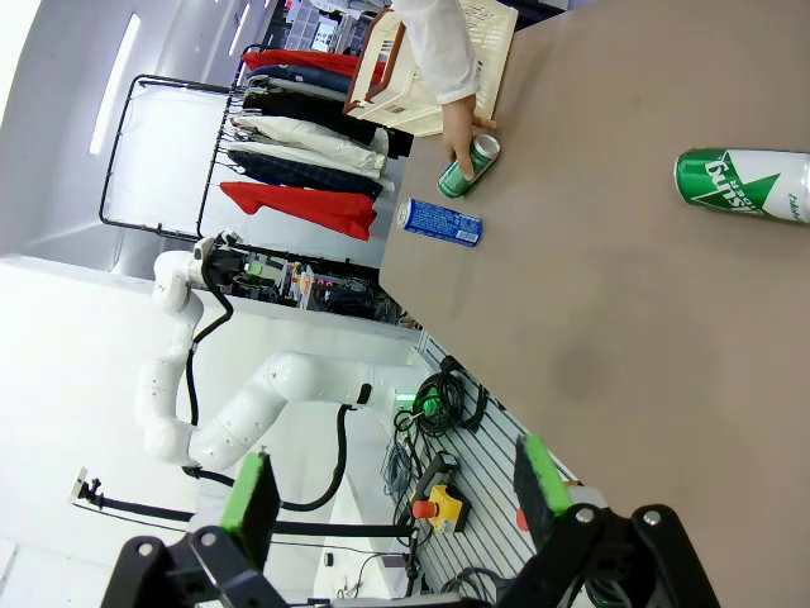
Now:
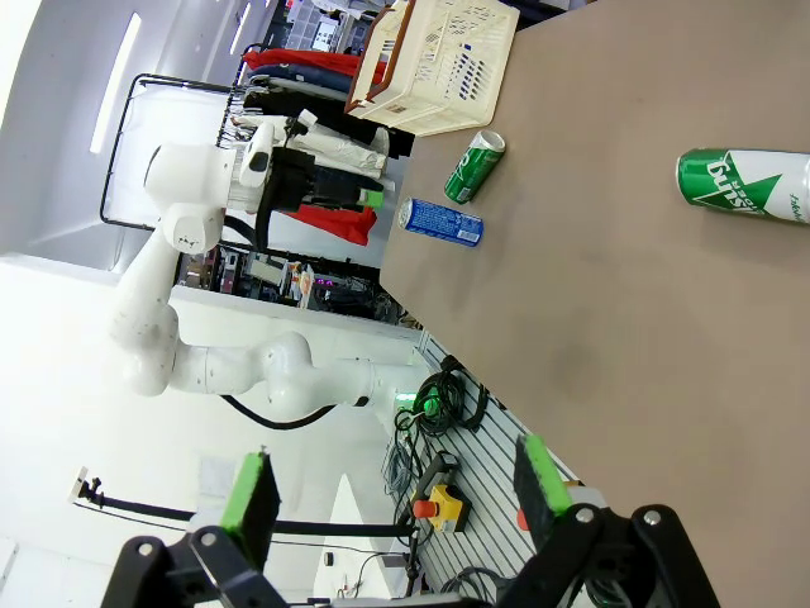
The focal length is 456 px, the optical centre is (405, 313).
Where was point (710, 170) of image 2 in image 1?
[708, 170]
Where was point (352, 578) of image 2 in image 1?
[352, 578]
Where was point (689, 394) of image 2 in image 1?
[687, 395]
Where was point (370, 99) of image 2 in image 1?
[369, 99]
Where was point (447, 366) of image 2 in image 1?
[446, 367]
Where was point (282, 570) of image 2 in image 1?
[282, 570]
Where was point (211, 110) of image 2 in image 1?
[211, 111]
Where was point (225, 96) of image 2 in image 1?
[225, 97]
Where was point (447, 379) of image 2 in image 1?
[446, 379]
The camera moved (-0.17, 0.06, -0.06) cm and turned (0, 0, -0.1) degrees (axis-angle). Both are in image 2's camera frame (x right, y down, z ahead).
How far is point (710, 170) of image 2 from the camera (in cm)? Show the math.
Same point in image 1: (708, 170)
Lens distortion: too large to triangulate
Estimated depth ≈ 28.9 cm
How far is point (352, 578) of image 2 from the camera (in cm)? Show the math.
Same point in image 1: (352, 578)
Lens distortion: too large to triangulate
Estimated depth ≈ 110.7 cm
